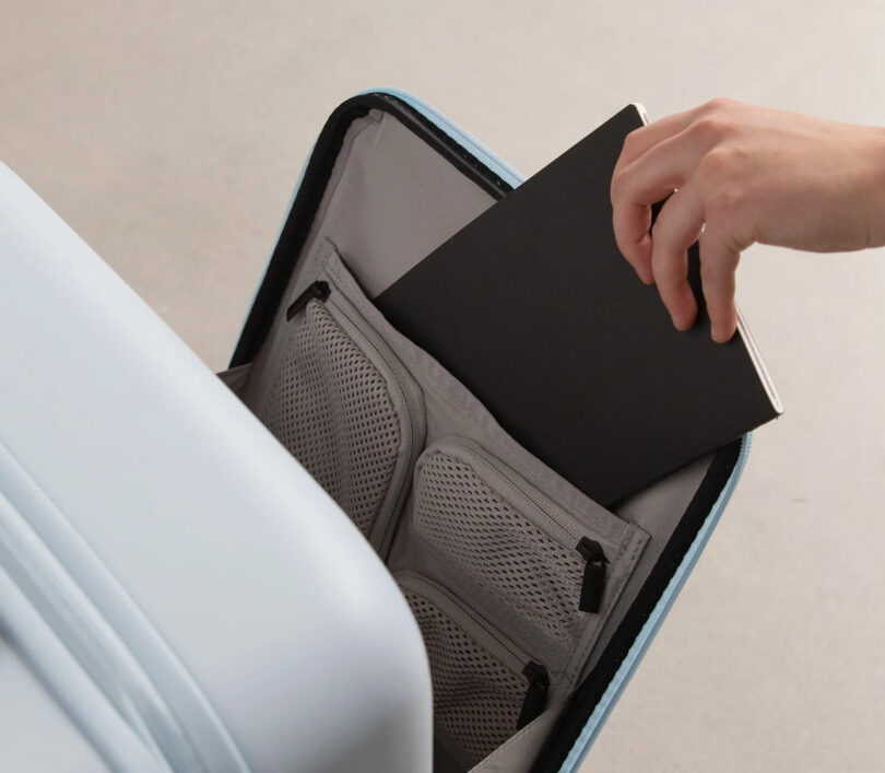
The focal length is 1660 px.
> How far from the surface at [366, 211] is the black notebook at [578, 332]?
18.4 cm.
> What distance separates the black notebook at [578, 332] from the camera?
88.0 cm.
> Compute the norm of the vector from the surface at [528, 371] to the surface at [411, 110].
16.8 cm.
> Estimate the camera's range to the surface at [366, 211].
99.8 cm.
